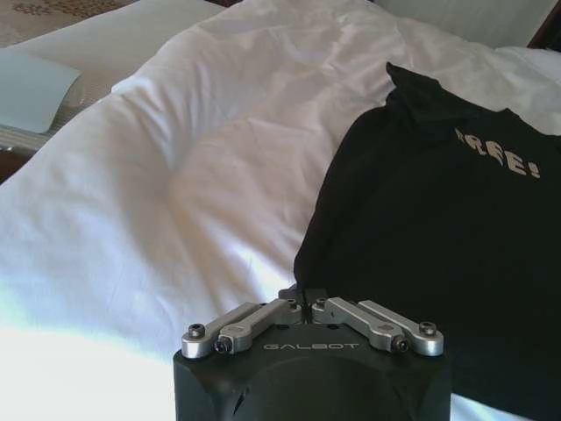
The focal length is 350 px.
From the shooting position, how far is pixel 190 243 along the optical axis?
28.5cm

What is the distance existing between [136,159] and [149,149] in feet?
0.100

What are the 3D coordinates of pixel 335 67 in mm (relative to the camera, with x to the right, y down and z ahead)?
(111, -311, 723)

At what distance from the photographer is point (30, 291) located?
0.201 meters

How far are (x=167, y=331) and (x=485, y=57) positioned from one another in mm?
1494

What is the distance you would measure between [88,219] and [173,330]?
0.096m

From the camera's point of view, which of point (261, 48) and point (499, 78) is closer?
point (261, 48)

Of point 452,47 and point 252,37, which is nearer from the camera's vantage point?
point 252,37

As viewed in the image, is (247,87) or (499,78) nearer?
(247,87)

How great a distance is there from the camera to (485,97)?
0.812 m

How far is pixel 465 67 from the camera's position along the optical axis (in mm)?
1016

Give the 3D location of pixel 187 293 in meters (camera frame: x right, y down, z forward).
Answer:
(-0.066, 0.054, 0.239)

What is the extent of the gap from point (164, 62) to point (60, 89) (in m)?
0.298

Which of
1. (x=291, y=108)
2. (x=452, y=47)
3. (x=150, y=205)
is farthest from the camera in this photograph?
(x=452, y=47)

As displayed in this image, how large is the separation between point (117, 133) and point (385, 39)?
0.919 m

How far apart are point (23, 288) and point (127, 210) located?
80 millimetres

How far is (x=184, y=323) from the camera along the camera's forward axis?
22.6 cm

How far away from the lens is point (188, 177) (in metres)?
0.361

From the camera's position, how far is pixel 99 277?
0.714 feet

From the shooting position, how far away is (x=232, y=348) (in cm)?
12.2

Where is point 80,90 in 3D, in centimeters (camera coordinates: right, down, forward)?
(-39.6, -24.4, 67.2)

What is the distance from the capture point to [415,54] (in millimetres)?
941

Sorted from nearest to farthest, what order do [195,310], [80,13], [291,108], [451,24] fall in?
[195,310] → [291,108] → [80,13] → [451,24]
